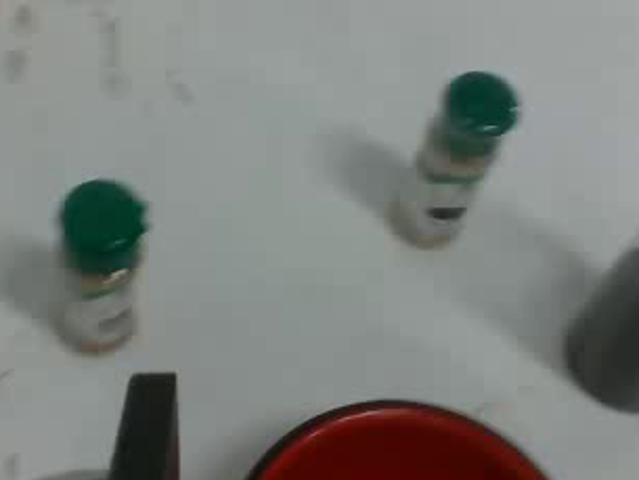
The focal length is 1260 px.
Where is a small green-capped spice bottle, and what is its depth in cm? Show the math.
Location: (480, 110)
Endpoints: (423, 143), (485, 174)
Span in pixels = √((485 − 423)² + (174 − 143)²) = 69 px
Physical span ≈ 3.3 cm
Distance from the camera = focal length × physical span / span in pixels = 1260 × 3.3 / 69 = 60.3 cm
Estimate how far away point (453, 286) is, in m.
0.650
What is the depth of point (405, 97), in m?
0.707
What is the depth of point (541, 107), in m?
0.712
